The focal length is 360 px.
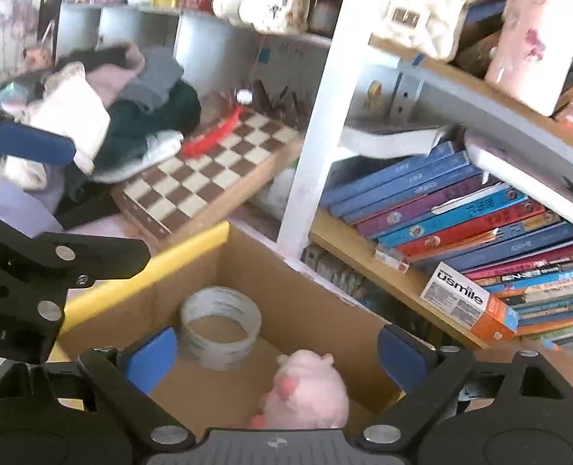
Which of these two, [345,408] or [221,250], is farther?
[221,250]

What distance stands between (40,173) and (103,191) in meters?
0.10

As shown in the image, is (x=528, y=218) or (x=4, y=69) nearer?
(x=528, y=218)

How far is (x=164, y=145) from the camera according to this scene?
1.712 feet

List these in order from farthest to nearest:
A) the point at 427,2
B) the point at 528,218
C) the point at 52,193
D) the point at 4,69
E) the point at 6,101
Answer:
1. the point at 4,69
2. the point at 6,101
3. the point at 52,193
4. the point at 528,218
5. the point at 427,2

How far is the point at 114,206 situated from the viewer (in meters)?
0.51

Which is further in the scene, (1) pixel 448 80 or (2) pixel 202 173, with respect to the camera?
(2) pixel 202 173

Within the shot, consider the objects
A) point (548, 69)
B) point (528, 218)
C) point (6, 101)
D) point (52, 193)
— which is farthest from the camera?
point (6, 101)

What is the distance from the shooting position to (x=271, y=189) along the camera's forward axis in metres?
0.61

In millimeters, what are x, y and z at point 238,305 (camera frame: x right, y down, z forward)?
(-52, 79, 387)

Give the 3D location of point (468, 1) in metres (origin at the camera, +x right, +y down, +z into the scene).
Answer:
(0.214, -0.272, 0.320)

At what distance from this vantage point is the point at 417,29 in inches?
13.69

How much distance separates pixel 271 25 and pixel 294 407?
0.45 meters

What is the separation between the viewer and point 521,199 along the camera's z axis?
0.40m

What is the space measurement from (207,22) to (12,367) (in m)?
0.77

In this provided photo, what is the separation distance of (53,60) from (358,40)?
1.99 meters

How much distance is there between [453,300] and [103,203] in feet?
1.68

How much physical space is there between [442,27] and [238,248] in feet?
1.10

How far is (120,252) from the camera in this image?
0.12 meters

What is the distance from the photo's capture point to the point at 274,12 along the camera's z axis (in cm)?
42.4

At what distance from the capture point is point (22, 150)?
148 millimetres

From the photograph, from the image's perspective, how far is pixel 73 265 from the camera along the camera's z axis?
102 millimetres

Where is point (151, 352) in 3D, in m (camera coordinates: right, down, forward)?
(-0.044, 0.040, 0.109)
